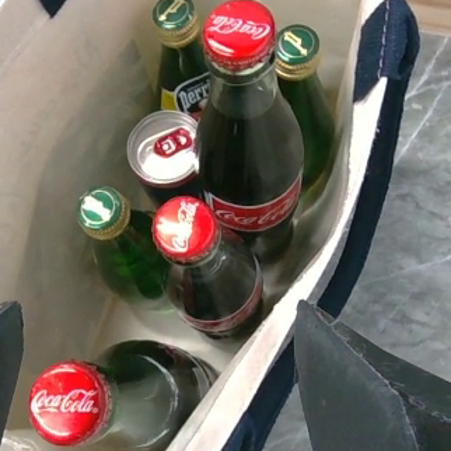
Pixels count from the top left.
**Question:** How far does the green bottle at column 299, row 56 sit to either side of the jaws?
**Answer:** Something like 7.2 centimetres right.

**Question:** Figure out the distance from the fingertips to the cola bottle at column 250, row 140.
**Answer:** The cola bottle at column 250, row 140 is 13.2 centimetres away.

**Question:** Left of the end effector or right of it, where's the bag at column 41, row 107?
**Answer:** Left, no doubt.

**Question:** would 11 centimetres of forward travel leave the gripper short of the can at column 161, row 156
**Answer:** Yes.

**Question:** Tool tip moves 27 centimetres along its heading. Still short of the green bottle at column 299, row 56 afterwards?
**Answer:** No.

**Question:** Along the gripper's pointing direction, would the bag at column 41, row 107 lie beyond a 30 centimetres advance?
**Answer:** No.

